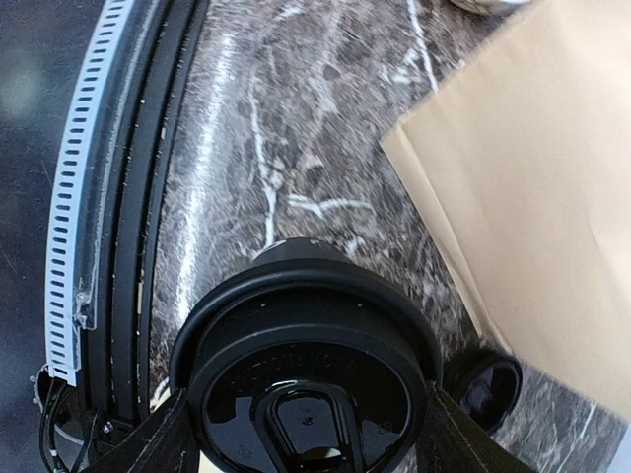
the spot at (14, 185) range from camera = 26.6 centimetres.
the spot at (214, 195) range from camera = 27.9 centimetres.
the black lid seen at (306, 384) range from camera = 8.2 centimetres.
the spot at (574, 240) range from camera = 11.4 centimetres.
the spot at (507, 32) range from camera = 9.2 centimetres.
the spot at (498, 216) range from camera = 16.5 centimetres.
